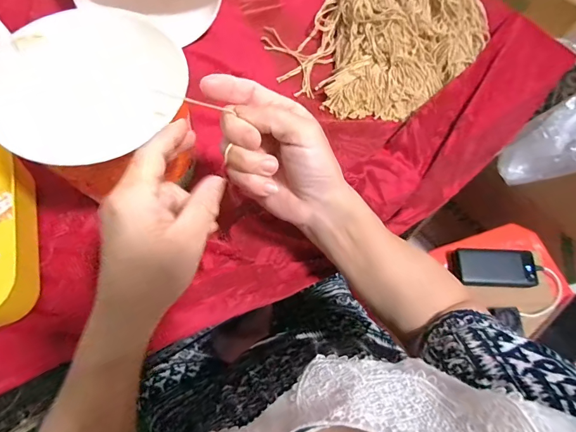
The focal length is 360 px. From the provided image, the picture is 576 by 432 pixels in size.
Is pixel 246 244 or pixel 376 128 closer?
pixel 246 244

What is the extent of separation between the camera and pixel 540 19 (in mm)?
1217

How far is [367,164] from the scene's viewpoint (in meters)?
0.432

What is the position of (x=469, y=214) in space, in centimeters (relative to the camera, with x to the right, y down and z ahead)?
(51.4, -0.4, 102.3)

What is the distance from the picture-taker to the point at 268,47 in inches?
19.71

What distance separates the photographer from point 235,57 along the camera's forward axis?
494mm

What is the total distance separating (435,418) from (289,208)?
179mm

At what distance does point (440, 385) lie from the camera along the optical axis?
10.44 inches

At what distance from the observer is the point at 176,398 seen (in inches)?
22.16

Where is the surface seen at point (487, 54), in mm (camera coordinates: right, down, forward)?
(260, -210, 473)

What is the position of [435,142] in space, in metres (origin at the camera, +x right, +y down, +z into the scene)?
(0.178, -0.089, 0.439)

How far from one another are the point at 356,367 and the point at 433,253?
53.4 cm

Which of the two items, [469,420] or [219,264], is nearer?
[469,420]

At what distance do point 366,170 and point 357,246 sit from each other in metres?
0.137

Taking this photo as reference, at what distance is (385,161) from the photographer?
431mm

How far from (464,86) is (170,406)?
0.612 m

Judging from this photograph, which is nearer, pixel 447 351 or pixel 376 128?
pixel 447 351

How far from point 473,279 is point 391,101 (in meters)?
0.461

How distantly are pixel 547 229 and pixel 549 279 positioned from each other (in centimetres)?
19.9

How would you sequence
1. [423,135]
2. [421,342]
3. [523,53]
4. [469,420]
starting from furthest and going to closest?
1. [523,53]
2. [423,135]
3. [421,342]
4. [469,420]

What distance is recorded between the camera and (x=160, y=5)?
53.8cm

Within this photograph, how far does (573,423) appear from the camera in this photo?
20.8 centimetres

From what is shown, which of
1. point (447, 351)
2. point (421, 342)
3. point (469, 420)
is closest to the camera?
point (469, 420)
